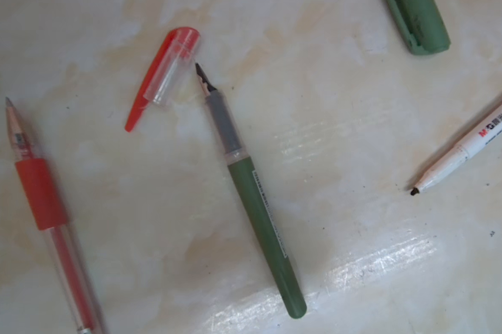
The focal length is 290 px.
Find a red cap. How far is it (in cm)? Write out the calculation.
Location: (173, 59)
Endpoints: (137, 122), (191, 28)
Span in pixels = sqrt((191 - 137)^2 + (122 - 28)^2) = 108 px
True span: about 4.8 cm
Distance from the camera = focal length * true span / span in pixels = 290 * 4.8 / 108 = 12.9 cm
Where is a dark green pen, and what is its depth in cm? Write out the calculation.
Location: (241, 166)
Endpoints: (200, 66), (301, 316)
Span in pixels = sqrt((301 - 200)^2 + (316 - 66)^2) = 270 px
True span: about 12.4 cm
Distance from the camera = focal length * true span / span in pixels = 290 * 12.4 / 270 = 13.3 cm
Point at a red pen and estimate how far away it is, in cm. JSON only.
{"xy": [32, 166], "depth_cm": 12.5}
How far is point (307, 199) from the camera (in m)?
0.15
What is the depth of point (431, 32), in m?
0.13
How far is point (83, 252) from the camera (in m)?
0.14
